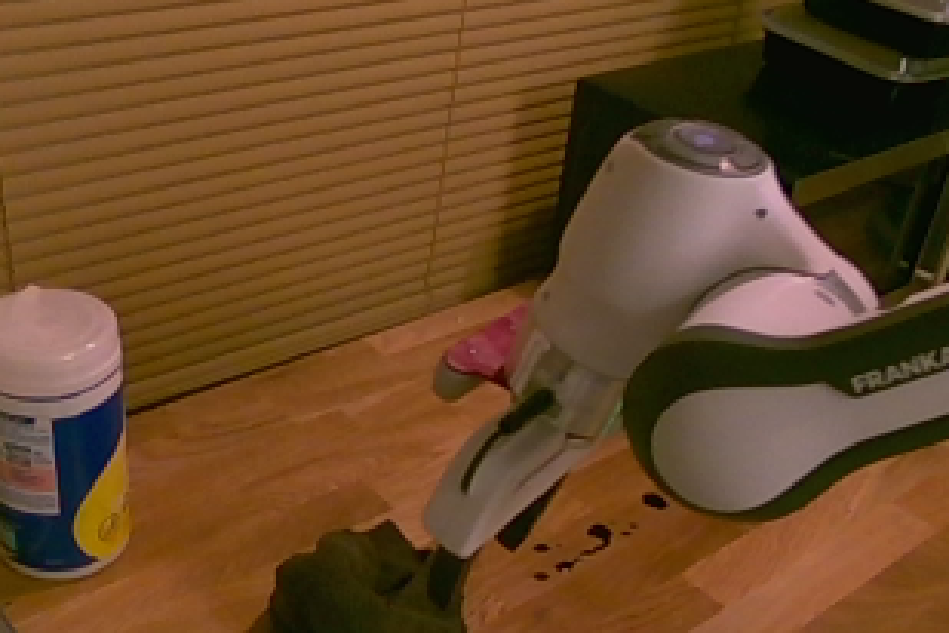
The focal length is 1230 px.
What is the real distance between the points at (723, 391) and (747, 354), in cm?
2.0
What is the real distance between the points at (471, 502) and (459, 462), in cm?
2.4
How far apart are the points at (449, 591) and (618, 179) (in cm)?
30.3
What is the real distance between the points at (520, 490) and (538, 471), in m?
0.021
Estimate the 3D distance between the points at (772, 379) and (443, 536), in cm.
23.2
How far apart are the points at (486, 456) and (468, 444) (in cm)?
2.1
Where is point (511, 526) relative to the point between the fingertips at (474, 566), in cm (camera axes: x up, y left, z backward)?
2.6, -2.7, -1.9
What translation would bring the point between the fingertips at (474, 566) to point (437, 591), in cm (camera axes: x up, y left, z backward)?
-1.0, 2.7, 4.1
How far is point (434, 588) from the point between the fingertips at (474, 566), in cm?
5.1
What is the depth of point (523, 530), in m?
0.862
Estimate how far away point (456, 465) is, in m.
0.689
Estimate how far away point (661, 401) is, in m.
0.574
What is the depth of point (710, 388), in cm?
55.6
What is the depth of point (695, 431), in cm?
56.2
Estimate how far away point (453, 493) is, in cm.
69.4
